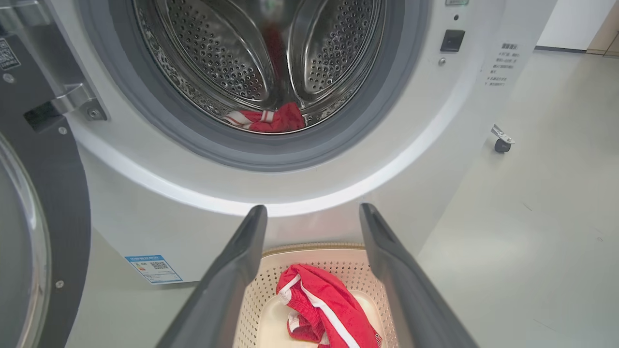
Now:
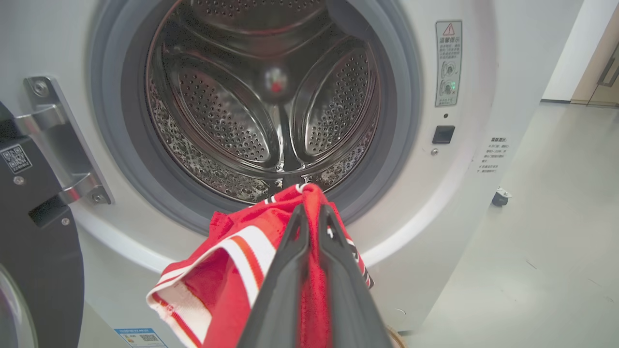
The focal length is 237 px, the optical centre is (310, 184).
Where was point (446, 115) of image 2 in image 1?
[456, 16]
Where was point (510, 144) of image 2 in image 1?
[521, 53]
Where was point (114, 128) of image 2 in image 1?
[102, 31]
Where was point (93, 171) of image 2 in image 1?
[85, 82]
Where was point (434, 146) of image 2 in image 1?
[442, 55]
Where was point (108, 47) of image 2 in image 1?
out of view
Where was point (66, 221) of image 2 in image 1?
[64, 130]
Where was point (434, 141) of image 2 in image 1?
[442, 48]
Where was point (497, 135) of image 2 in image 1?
[508, 41]
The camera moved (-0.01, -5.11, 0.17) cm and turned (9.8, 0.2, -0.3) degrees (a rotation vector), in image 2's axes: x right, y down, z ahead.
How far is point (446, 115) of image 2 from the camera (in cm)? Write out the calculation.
Same point in image 1: (456, 16)
Lens distortion: too large to triangulate
Depth by eye ≈ 24.8 cm
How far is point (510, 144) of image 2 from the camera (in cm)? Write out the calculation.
Same point in image 1: (521, 53)
Lens distortion: too large to triangulate
Depth by eye ≈ 25.7 cm
